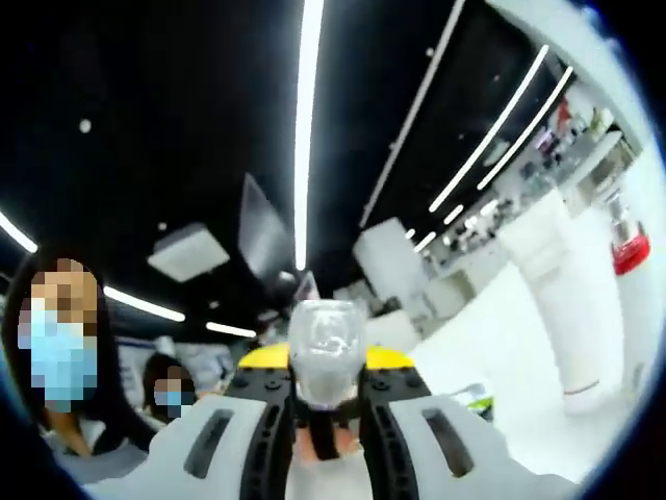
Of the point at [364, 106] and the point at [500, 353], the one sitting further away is the point at [364, 106].
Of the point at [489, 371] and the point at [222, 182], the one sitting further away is the point at [222, 182].
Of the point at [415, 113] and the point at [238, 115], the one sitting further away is the point at [415, 113].
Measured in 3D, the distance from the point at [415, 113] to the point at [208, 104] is 8.4 ft.
